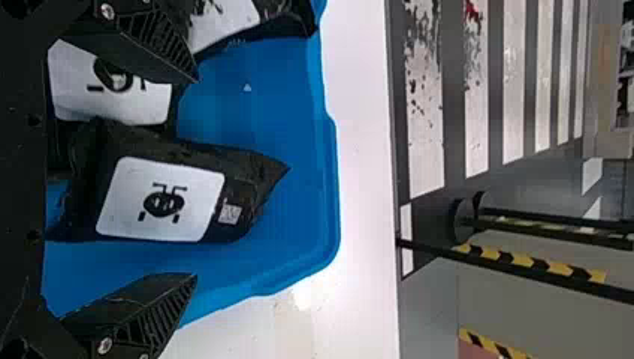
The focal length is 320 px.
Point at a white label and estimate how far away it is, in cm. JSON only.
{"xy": [162, 198], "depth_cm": 20.5}
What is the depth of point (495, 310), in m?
2.136
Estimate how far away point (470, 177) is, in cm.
237.9
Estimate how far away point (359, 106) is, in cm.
38.4
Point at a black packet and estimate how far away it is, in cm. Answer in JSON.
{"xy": [117, 210], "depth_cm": 19.3}
